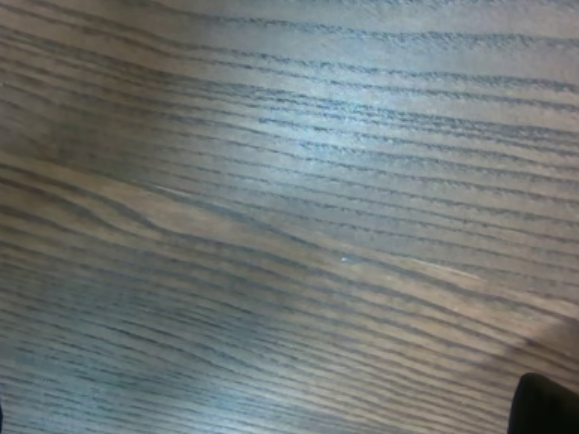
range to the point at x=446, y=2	17.8 cm
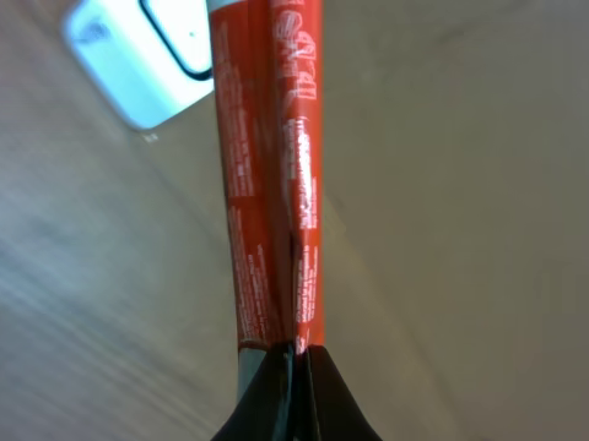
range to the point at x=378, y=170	41.4 cm
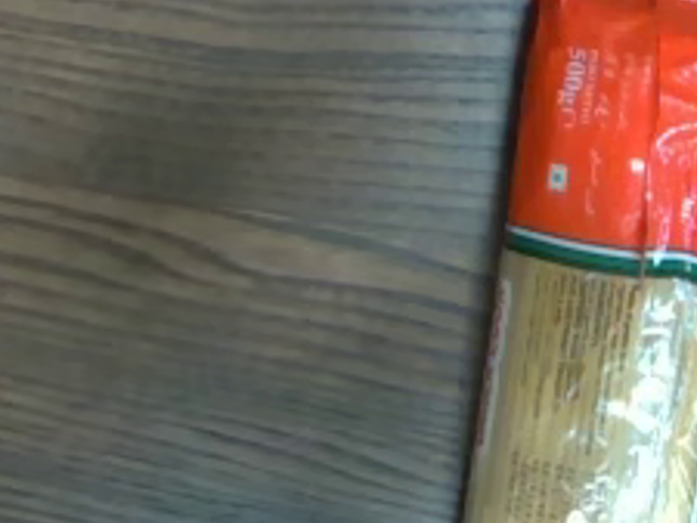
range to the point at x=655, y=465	21.6 cm
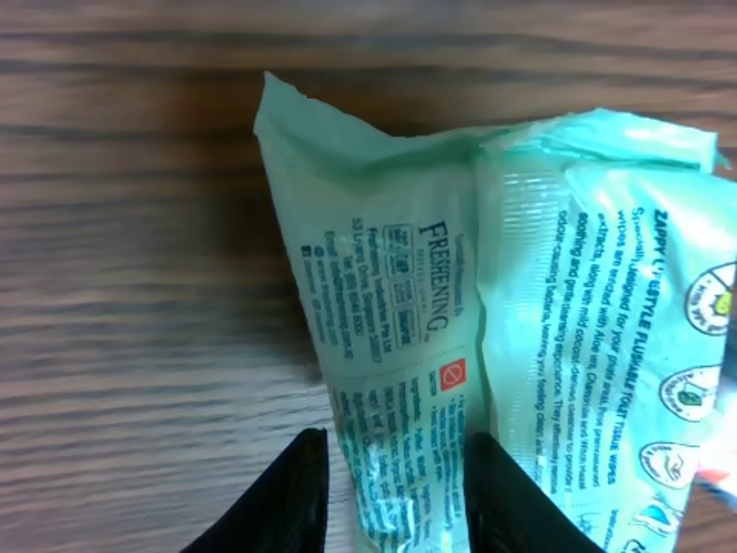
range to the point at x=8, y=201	9.1 cm
